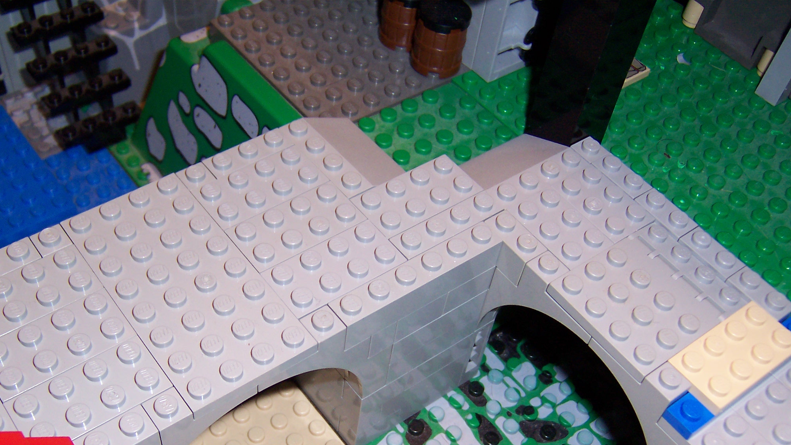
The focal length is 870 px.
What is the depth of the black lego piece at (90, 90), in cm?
30.8
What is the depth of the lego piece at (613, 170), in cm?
23.6
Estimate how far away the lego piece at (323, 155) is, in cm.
23.0
